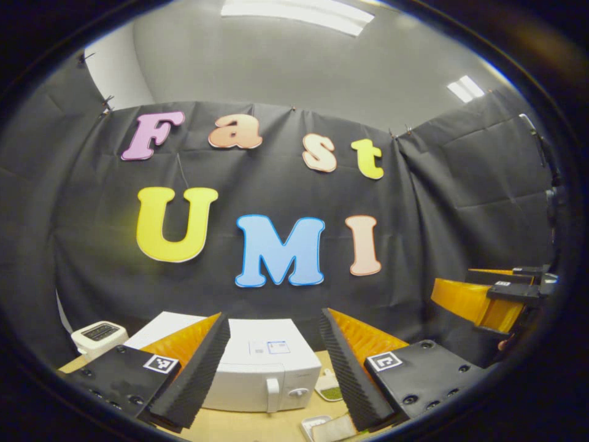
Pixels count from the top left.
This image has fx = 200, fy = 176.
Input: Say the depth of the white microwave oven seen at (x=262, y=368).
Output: 27.5 cm
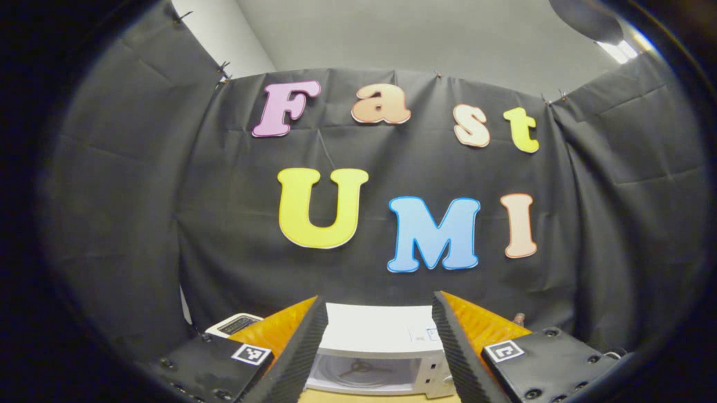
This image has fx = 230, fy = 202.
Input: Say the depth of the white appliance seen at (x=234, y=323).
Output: 51.5 cm
